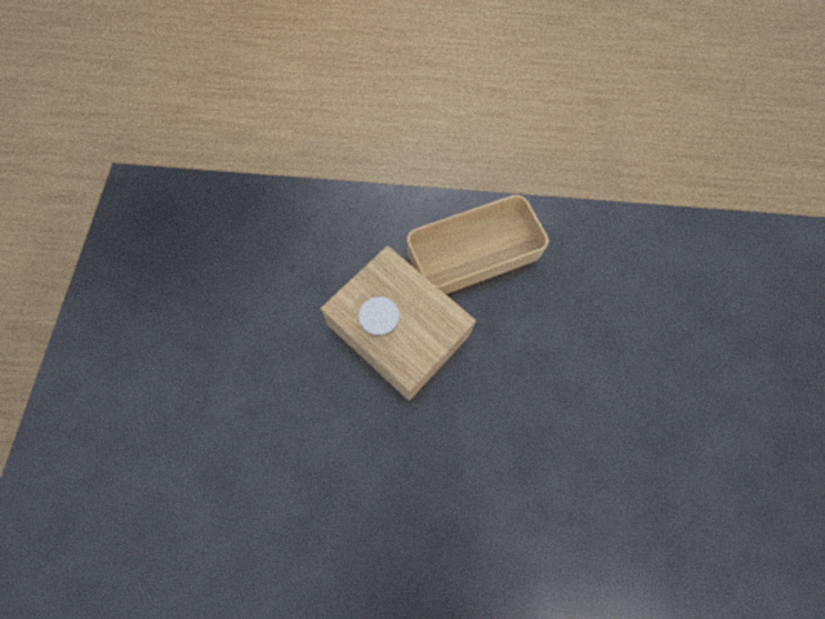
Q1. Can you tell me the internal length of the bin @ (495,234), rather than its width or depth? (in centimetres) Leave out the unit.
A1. 20.2

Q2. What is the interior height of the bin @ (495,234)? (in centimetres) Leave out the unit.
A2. 3.6

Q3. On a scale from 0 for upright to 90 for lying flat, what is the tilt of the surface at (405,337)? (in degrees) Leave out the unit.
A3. 90

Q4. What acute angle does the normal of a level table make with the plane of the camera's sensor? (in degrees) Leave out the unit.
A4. 70

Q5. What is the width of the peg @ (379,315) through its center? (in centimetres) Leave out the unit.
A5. 5.3

